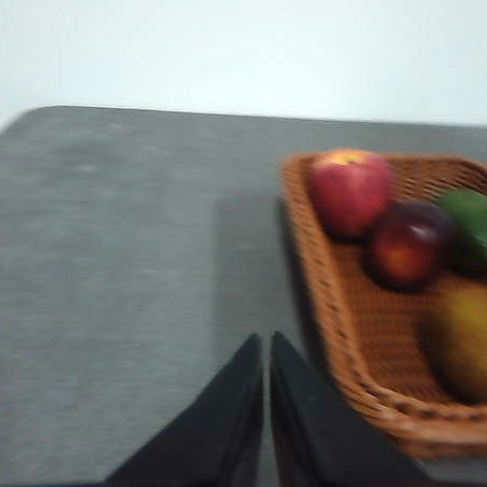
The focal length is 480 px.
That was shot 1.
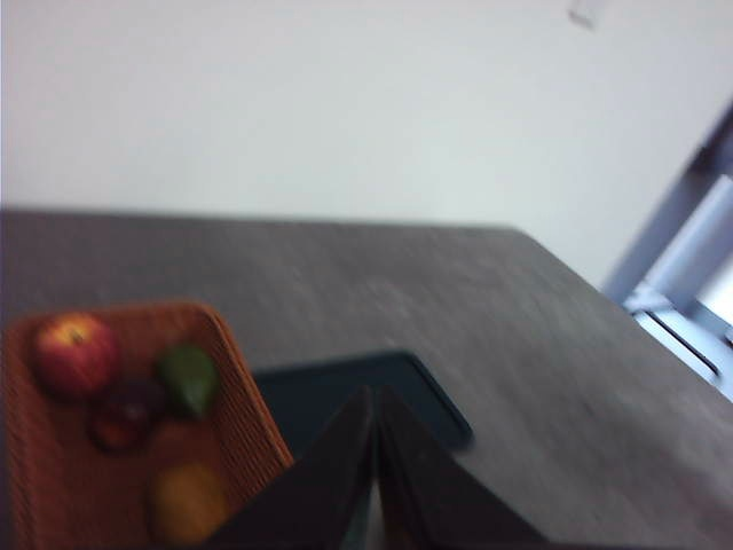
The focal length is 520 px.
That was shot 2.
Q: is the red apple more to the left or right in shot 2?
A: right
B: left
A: B
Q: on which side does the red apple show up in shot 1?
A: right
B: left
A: A
